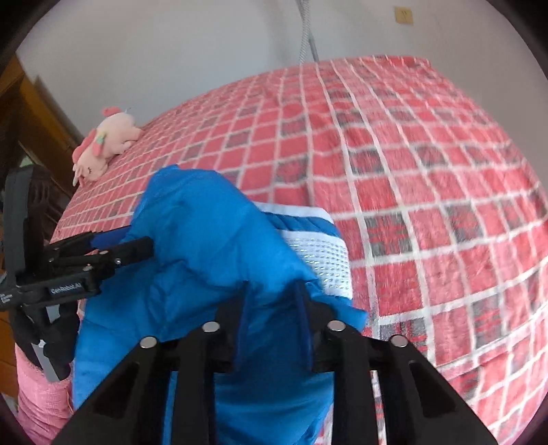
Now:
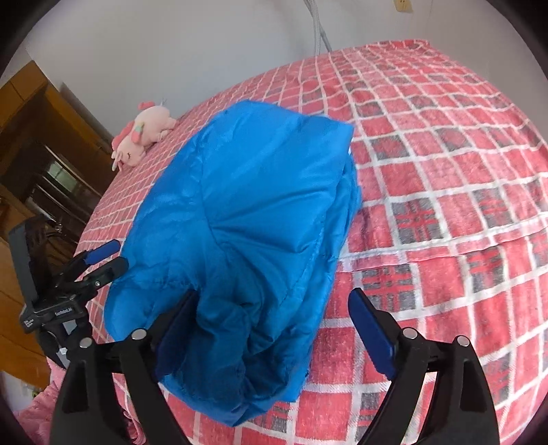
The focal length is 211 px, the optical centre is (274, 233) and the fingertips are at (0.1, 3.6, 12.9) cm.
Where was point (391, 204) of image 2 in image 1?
[380, 327]
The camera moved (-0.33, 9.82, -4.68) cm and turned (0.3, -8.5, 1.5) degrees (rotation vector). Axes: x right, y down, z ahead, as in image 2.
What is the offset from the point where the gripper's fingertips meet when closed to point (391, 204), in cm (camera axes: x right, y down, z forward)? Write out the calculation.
Match in image 1: (380, 327)
Lens distortion: too large to triangulate
Depth by eye ~ 17.1 cm
Right of the camera ~ 10.8 cm
Down from the camera ~ -2.7 cm
From the fingertips = (right, down, depth) - fingertips = (10.8, -2.7, 17.1) - (0.1, 3.6, 12.9) = (10.7, -6.3, 4.2) cm
If I closed now, would that point be between the fingertips? no
